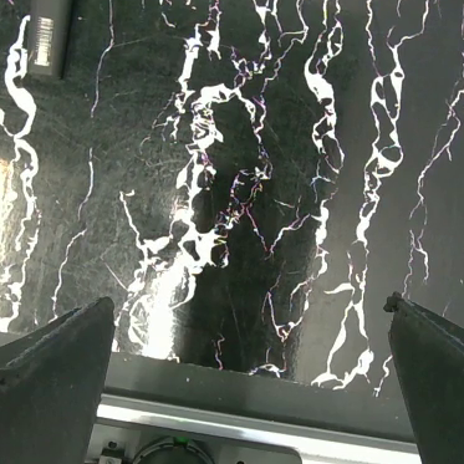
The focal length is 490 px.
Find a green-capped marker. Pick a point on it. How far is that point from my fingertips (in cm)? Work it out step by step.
Where the fingertips would meet: pixel (247, 306), depth ~ 14.9 cm
Green-capped marker: pixel (51, 1), depth ~ 33.9 cm
Ahead = object depth - fingertip depth = 33.9 - 14.9 = 19.0 cm
Right of the fingertips ~ -14.0 cm
Down from the fingertips ~ -18.8 cm
Straight-line distance = sqrt(ahead**2 + right**2 + down**2) = sqrt(19.0**2 + (-14.0)**2 + (-18.8)**2) = 30.2 cm
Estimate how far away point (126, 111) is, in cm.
36.4
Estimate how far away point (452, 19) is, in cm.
38.3
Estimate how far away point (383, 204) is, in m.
0.391
